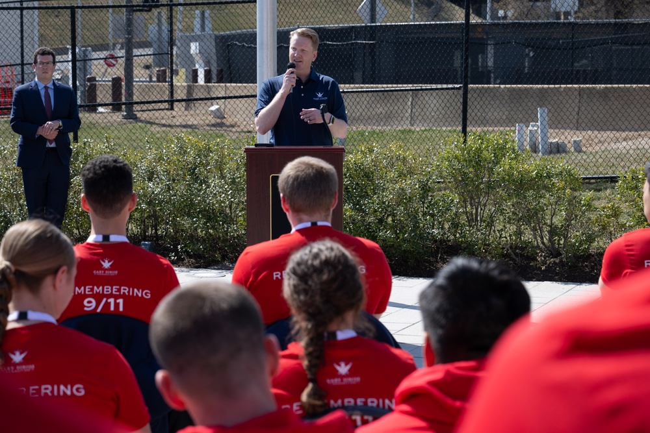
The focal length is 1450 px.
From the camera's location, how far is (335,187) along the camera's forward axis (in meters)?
6.97

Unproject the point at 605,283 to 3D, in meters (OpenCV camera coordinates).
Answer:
(1.43, 0.34, 7.42)

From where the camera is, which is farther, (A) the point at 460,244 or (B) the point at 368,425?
(A) the point at 460,244

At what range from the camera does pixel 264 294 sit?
6.33 metres

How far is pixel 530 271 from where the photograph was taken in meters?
15.0

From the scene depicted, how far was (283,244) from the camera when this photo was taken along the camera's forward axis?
6.47 meters

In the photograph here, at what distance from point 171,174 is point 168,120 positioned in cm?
2833

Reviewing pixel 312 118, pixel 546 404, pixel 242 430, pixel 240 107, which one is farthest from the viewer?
pixel 240 107

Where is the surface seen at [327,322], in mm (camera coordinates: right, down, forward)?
(7, 324, 4450)

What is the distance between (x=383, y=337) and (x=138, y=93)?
46.9 metres

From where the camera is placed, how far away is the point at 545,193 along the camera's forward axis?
598 inches

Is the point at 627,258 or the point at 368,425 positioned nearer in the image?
the point at 368,425

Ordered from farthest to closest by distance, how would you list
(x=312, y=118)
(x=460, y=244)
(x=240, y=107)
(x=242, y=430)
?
(x=240, y=107), (x=460, y=244), (x=312, y=118), (x=242, y=430)

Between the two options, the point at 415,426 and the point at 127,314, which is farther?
the point at 127,314

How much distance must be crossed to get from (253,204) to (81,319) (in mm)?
4655

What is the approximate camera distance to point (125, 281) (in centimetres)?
619

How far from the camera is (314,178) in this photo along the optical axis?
6.76 meters

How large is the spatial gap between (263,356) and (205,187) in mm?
13504

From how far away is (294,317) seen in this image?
15.4ft

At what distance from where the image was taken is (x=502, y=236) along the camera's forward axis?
50.9 feet

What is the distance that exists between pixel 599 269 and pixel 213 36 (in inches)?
1647

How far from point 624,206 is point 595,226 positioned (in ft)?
2.11

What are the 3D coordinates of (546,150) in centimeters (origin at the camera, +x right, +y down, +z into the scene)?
(484, -143, 3172)
